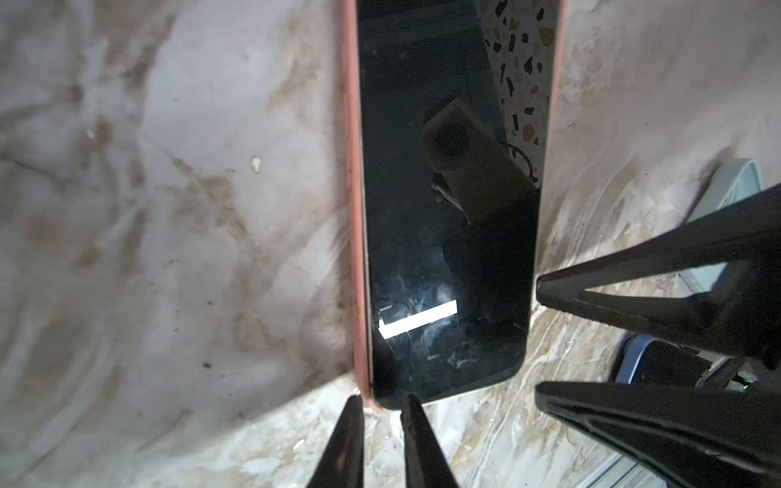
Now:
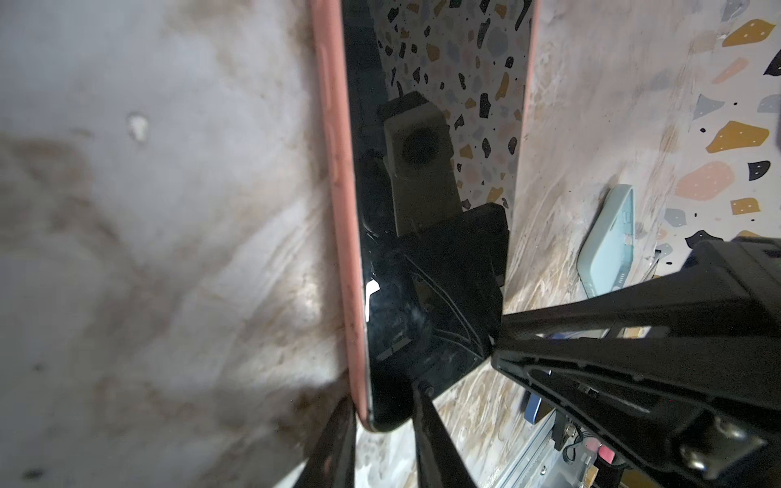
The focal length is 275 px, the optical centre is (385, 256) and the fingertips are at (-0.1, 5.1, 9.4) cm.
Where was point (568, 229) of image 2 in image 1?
[649, 215]
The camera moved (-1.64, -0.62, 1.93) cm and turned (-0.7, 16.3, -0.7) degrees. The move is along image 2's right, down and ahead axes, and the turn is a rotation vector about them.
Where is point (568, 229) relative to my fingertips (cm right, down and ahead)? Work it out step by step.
Match in image 1: (649, 215)
Lens distortion: small
Without the rotation = (649, 215) rotated by (0.7, -16.3, 0.7) degrees = (529, 222)
Disparity in x = 529 - 568 = -39 px
Pixels from centre = 529 - 385 = 144 px
Depth = (focal length * move right - pixels from centre * move ahead) / disparity = (275 * (-1.64) - 144 * 1.93) / (-39) = (-451 - 277.92) / (-39) = -728.92 / (-39) = 18.7 cm
Right of the camera = (x - centre x) * depth / focal length = (568 - 385) * 18.7 / 275 = 12.4 cm
Down from the camera = (y - centre y) * depth / focal length = (229 - 256) * 18.7 / 275 = -1.8 cm
From the fingertips = (right, down, depth) - fingertips = (12.4, -1.8, 18.7) - (-0.1, 5.1, 9.4) = (12.5, -6.9, 9.3) cm
Between the fingers? no
